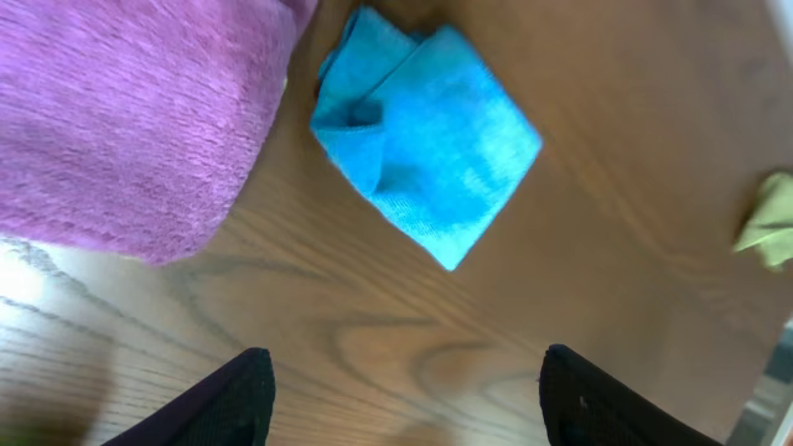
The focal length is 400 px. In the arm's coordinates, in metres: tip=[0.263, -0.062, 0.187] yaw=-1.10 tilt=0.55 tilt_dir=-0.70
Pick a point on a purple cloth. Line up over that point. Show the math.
Purple cloth: at (141, 79)
Going straight down, the gripper lands at: (248, 209)
Offset right in the picture: about -0.048 m
Offset up in the picture: about 0.073 m
Picture right, in the arm's axes = (cos(yaw), sin(yaw)) = (cos(-1.10), sin(-1.10)) = (0.454, -0.891)
Picture up, in the arm's axes = (-sin(yaw), cos(yaw)) = (0.891, 0.454)
Move = offset right * picture right + offset up * picture up = -0.048 * (0.454, -0.891) + 0.073 * (0.891, 0.454) = (0.043, 0.076) m
New position = tip + move = (0.263, -0.062) + (0.043, 0.076) = (0.306, 0.014) m
Distance to move = sqrt(0.043^2 + 0.076^2) = 0.087 m
Lined up to begin with (within 0.02 m)? 0.087 >= 0.02, so no
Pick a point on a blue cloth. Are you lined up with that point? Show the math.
Blue cloth: at (425, 134)
Going straight down, the gripper lands at: (248, 209)
Offset right in the picture: about 0.113 m
Offset up in the picture: about 0.048 m
Picture right, in the arm's axes = (cos(yaw), sin(yaw)) = (cos(-1.10), sin(-1.10)) = (0.454, -0.891)
Picture up, in the arm's axes = (-sin(yaw), cos(yaw)) = (0.891, 0.454)
Move = offset right * picture right + offset up * picture up = 0.113 * (0.454, -0.891) + 0.048 * (0.891, 0.454) = (0.094, -0.079) m
New position = tip + move = (0.263, -0.062) + (0.094, -0.079) = (0.357, -0.141) m
Distance to move = sqrt(0.094^2 + (-0.079)^2) = 0.123 m
Lined up (within 0.02 m)? 0.123 >= 0.02, so no
